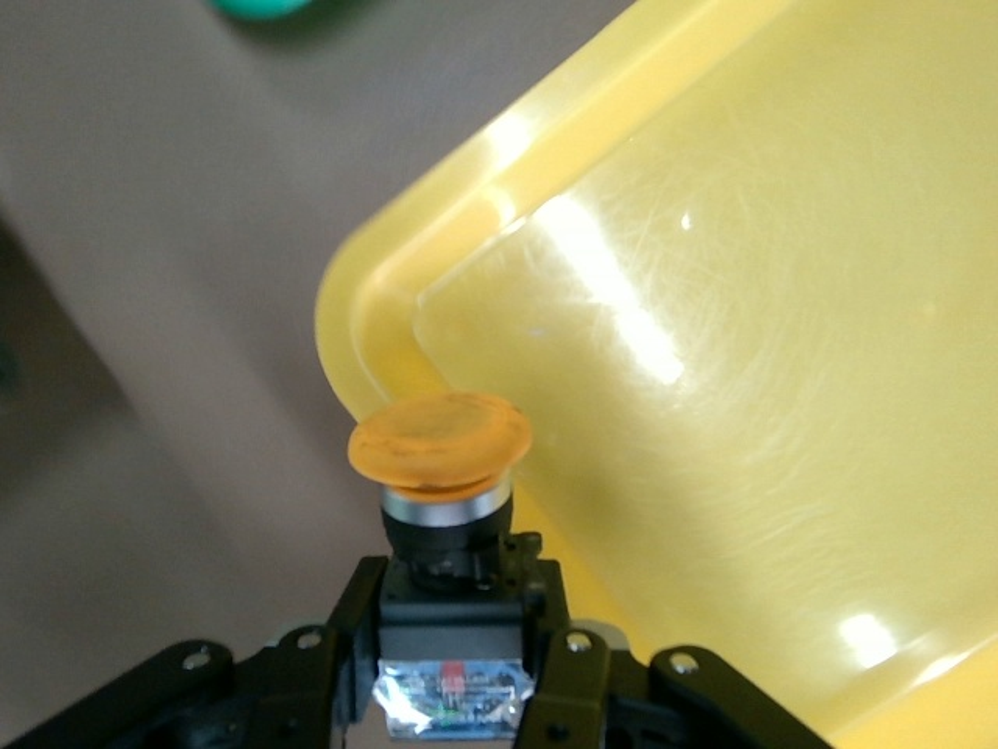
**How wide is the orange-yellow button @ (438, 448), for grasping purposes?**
About 4.0 cm.

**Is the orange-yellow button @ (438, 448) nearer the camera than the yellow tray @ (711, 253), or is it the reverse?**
The orange-yellow button.

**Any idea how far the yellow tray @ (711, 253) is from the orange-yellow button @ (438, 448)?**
About 12.5 cm.

